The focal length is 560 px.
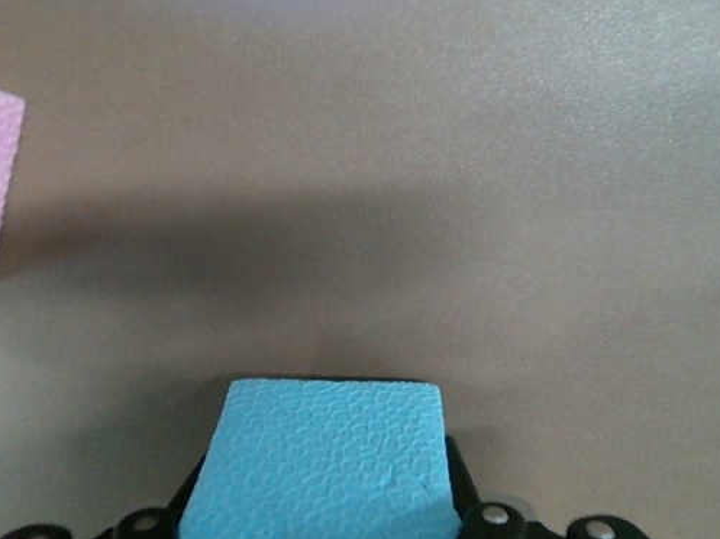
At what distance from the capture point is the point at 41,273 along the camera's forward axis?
0.173 m

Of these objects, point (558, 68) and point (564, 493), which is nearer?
point (558, 68)

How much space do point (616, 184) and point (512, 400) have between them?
0.222ft

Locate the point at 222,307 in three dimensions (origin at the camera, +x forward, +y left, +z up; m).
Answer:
(0.168, 0.041, -0.011)

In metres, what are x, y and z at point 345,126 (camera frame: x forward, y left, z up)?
(0.153, 0.004, 0.039)

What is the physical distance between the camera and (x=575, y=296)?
0.510 ft

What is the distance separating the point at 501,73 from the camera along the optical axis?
145mm

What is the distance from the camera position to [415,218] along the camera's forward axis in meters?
0.156

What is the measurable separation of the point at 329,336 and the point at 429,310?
0.030 m

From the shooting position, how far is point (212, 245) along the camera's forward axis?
0.164m

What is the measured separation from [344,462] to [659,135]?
11.5 cm

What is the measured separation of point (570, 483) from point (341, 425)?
7.6 cm

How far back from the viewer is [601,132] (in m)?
0.145

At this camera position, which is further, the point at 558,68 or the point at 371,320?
the point at 371,320

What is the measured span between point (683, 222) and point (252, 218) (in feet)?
0.388

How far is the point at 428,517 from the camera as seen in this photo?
0.117 m

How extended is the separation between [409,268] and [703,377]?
0.289 feet

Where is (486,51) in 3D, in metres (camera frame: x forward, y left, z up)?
(0.144, -0.033, 0.057)

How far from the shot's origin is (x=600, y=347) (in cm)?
15.7

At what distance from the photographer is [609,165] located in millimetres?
147

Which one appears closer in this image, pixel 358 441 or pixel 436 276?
pixel 358 441
